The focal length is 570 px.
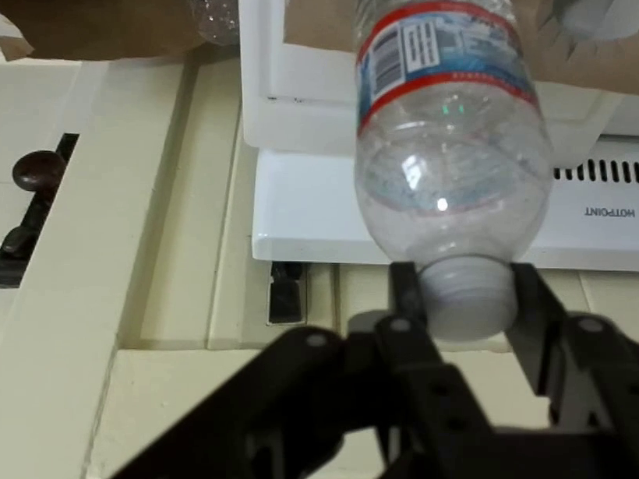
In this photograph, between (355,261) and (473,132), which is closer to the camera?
(473,132)

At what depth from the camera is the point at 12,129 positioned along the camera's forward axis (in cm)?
79.3

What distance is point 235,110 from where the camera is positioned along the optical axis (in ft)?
2.167

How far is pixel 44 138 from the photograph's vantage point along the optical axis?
0.781 meters

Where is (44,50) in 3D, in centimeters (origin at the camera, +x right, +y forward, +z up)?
(-24.9, 53.9, 17.3)

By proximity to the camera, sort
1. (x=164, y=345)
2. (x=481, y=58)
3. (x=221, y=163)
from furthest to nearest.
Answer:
(x=221, y=163)
(x=164, y=345)
(x=481, y=58)

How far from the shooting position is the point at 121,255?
19.82 inches

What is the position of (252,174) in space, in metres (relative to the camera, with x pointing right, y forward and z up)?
(-0.069, 0.595, 0.068)

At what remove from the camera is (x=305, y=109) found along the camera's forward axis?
1.424 feet

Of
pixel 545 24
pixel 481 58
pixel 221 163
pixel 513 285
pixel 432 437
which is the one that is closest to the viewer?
pixel 432 437

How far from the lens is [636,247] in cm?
47.8

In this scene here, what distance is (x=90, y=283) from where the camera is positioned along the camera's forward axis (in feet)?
1.590

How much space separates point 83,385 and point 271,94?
9.95 inches

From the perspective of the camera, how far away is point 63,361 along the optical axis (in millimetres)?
440

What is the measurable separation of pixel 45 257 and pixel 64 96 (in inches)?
16.63

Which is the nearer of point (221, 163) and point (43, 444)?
point (43, 444)

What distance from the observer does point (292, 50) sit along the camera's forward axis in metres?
0.390

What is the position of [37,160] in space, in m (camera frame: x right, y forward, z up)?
(-0.319, 0.671, 0.090)

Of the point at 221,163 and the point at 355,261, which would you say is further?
the point at 221,163

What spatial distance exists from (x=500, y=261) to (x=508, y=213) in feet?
0.047

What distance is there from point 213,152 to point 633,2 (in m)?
0.431

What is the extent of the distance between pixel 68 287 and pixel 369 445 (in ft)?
0.900

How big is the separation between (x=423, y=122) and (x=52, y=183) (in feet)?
1.945
